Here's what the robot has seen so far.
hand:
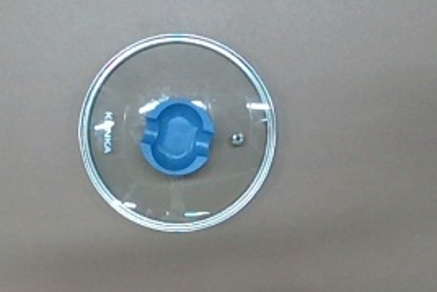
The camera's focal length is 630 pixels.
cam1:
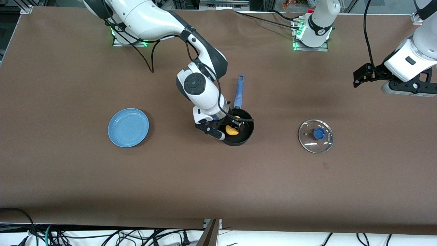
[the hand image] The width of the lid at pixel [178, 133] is 0.17 metres.
